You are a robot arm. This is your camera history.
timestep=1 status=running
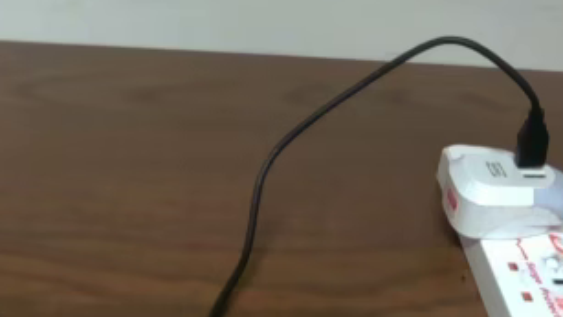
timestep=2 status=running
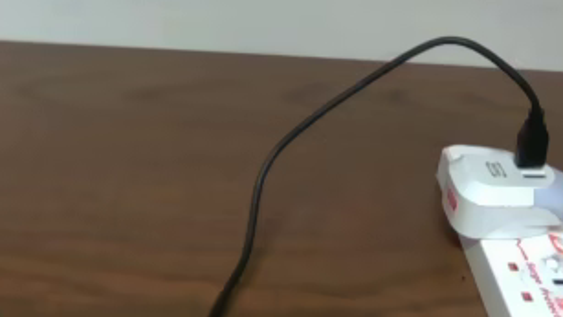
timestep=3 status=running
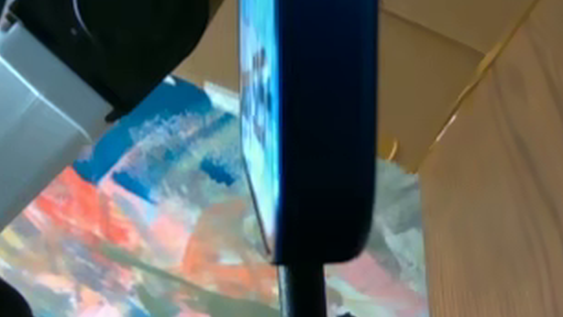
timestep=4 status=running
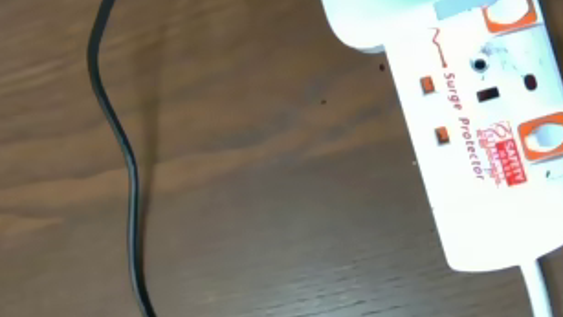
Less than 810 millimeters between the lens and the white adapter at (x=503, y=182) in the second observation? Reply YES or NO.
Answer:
YES
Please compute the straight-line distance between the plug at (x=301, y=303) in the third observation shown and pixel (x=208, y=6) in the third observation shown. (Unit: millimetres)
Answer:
162 millimeters
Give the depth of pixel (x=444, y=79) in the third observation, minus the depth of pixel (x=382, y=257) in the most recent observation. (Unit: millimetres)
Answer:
497 millimeters
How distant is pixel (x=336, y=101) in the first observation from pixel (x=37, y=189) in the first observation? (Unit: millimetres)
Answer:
234 millimeters
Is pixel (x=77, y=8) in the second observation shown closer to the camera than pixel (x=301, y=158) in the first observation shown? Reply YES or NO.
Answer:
NO
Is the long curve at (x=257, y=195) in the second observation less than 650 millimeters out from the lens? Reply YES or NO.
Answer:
YES
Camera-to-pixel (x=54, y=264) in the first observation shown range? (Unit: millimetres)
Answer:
351 millimeters
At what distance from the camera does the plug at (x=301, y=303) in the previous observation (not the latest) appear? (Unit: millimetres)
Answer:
81 millimeters
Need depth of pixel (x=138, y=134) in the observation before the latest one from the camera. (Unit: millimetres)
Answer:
927 millimeters
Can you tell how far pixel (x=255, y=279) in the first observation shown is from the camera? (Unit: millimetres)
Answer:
347 millimeters
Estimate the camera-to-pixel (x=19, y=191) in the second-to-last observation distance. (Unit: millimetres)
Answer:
255 millimeters
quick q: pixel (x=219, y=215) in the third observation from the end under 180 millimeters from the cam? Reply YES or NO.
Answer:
NO
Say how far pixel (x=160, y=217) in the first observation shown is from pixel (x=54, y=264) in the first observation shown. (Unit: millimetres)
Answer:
72 millimeters
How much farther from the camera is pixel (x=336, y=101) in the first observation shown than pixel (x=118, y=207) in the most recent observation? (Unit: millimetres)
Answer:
158 millimeters
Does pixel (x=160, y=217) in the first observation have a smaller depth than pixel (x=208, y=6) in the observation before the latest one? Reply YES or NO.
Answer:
NO
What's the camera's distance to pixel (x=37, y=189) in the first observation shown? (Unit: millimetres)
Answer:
411 millimeters
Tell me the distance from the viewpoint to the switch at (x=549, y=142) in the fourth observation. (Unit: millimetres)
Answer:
238 millimeters
